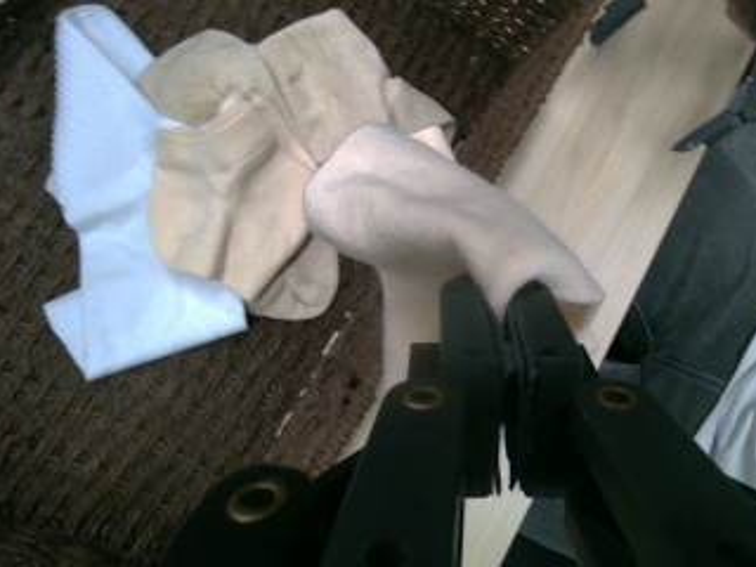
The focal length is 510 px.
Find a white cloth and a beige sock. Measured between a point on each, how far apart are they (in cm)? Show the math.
White cloth: pixel (145, 313), depth ≈ 27.2 cm
Beige sock: pixel (235, 166), depth ≈ 25.5 cm
Offset in the image plane ≈ 9.2 cm
Depth offset = 27.2 − 25.5 = 1.7 cm
Distance = √(offset in the image plane² + depth offset²) = √(9.2² + 1.7²) = 9.4 cm
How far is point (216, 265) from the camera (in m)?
0.264
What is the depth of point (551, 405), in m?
0.078
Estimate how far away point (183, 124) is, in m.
0.273
